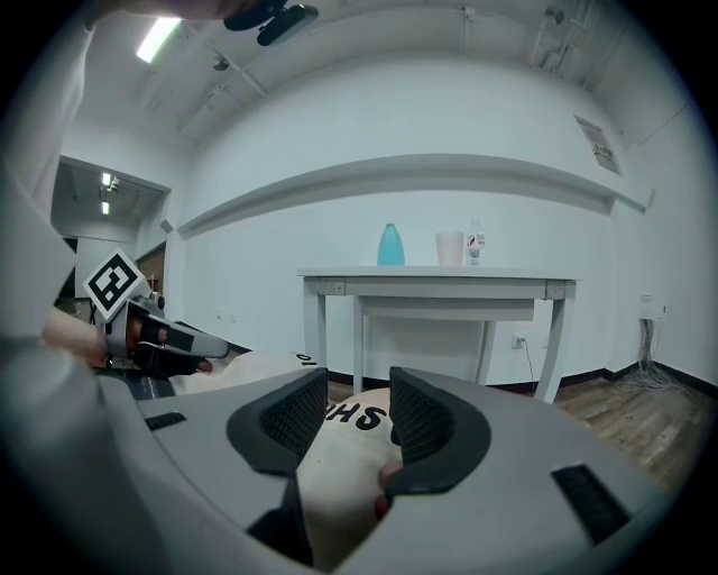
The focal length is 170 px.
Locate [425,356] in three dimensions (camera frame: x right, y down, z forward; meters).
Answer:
(0.432, 0.444, 0.960)

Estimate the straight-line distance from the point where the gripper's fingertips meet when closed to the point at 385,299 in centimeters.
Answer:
38.0

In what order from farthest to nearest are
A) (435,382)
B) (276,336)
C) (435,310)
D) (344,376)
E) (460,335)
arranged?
(276,336), (344,376), (460,335), (435,310), (435,382)

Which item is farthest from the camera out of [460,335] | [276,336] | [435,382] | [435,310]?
[276,336]

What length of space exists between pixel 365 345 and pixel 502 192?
1362mm

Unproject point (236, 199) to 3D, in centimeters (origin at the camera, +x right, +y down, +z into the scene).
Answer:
(-117.7, -84.3, 134.8)

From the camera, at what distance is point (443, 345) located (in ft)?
3.036

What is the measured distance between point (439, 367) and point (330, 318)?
0.793 meters

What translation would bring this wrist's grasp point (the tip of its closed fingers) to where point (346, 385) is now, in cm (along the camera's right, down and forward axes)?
(-6.4, 66.0, 98.6)

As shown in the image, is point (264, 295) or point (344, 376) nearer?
point (344, 376)

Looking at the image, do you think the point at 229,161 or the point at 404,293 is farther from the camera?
the point at 229,161

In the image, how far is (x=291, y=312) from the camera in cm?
128.4

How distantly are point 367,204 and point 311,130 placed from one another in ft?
2.701

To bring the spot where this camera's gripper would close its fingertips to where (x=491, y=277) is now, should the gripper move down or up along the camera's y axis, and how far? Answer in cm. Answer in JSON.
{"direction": "up", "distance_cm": 7.1}

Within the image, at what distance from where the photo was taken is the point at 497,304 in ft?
1.288

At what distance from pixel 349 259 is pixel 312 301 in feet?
2.262

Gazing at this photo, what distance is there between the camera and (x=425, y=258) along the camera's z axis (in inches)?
38.57

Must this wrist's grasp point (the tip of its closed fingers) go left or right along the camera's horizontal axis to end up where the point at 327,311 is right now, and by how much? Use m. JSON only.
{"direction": "left", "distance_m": 0.199}

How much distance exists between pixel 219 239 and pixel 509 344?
281.2cm

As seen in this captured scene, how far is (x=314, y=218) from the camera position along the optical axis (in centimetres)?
121.8

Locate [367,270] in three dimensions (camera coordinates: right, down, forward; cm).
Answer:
(2.8, -3.8, 41.8)

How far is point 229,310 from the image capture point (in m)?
1.551

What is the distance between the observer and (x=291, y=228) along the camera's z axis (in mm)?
1285

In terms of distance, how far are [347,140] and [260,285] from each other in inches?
53.13

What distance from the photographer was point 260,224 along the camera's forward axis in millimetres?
1396

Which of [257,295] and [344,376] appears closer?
[344,376]

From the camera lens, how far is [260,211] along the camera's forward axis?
140.0 cm
